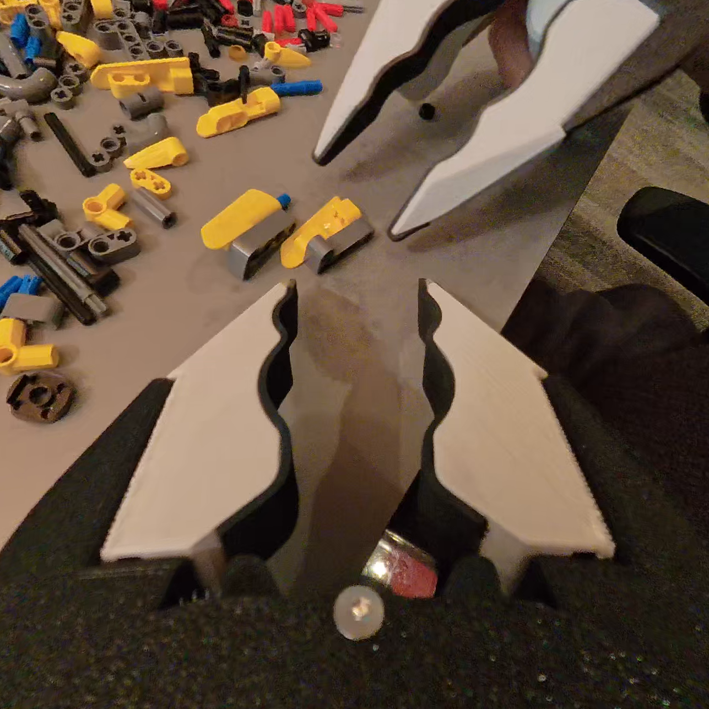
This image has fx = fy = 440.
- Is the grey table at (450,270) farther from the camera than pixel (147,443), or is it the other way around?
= grey table at (450,270)
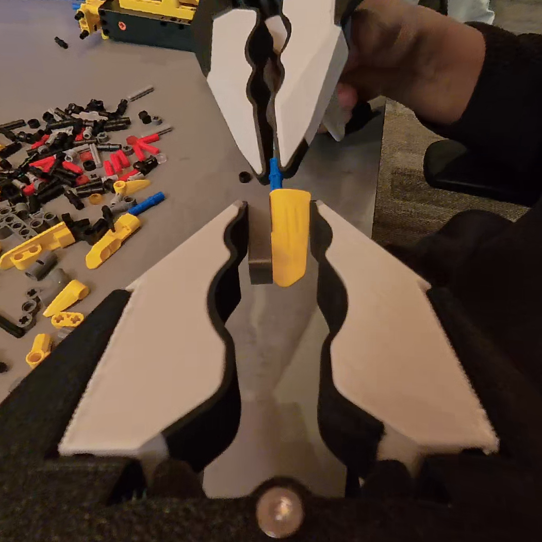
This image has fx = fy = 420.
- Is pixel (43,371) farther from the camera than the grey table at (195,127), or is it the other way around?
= grey table at (195,127)
